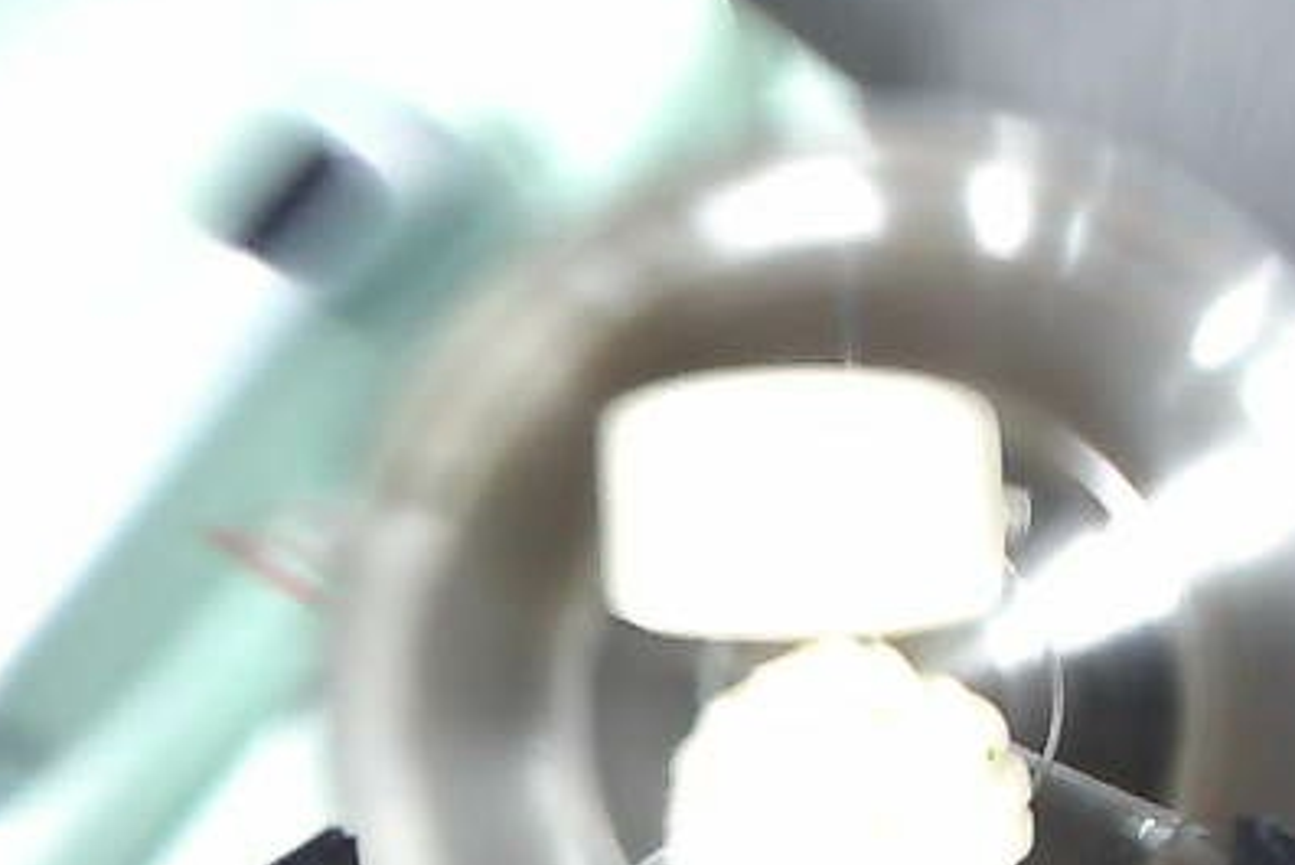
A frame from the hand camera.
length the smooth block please 63 mm
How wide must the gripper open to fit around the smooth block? 41 mm
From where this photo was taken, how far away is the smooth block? 213 mm
